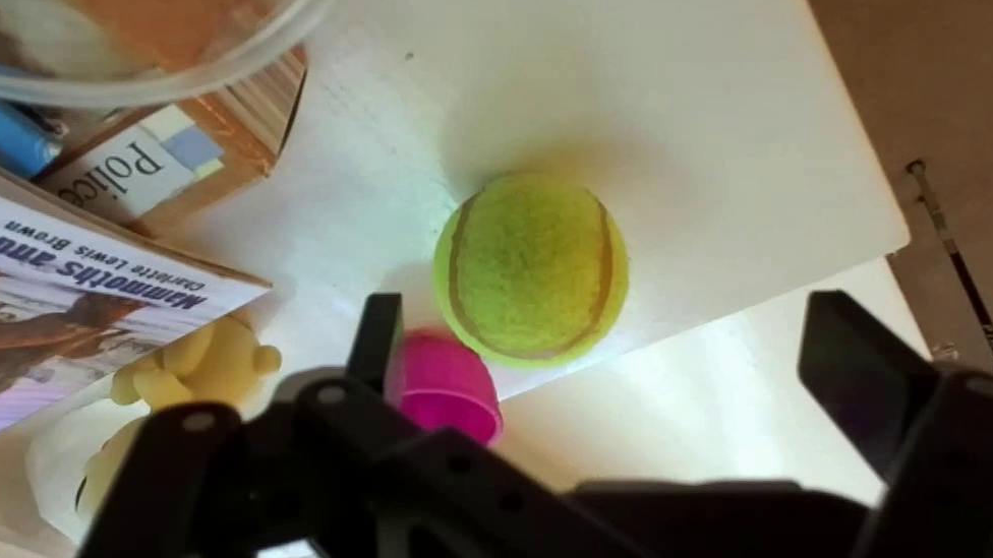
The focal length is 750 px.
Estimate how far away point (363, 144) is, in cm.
25.1
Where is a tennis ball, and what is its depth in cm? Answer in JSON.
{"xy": [531, 260], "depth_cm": 21.8}
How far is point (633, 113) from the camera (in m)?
0.239
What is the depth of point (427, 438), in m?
0.096
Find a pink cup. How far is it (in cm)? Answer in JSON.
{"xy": [442, 392], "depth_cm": 29.6}
